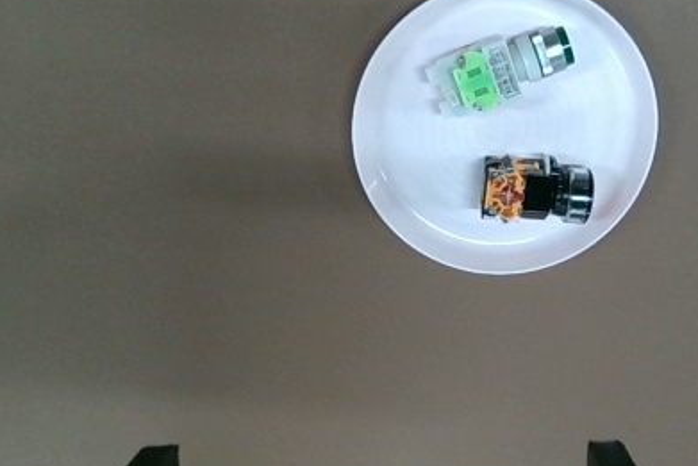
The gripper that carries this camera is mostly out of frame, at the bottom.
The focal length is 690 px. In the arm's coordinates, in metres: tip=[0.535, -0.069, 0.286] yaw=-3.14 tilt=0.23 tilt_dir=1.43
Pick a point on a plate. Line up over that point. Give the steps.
Plate: pixel (411, 131)
Spot straight below the gripper: (422, 144)
Gap right in the picture ≈ -0.007 m
Gap up in the picture ≈ 0.008 m
Picture right, in the arm's axes = (cos(yaw), sin(yaw)) = (cos(-3.14), sin(-3.14)) = (-1.000, -0.002)
Picture up, in the arm's axes = (-sin(yaw), cos(yaw)) = (0.002, -1.000)
Move = gap right * picture right + gap up * picture up = -0.007 * (-1.000, -0.002) + 0.008 * (0.002, -1.000) = (0.007, -0.008) m
Goal = tip + move = (0.535, -0.069) + (0.007, -0.008) = (0.542, -0.077) m
Distance to move = sqrt(0.007^2 + (-0.008)^2) = 0.011 m
Already lined up (within 0.02 m)? 0.011 < 0.02, so yes
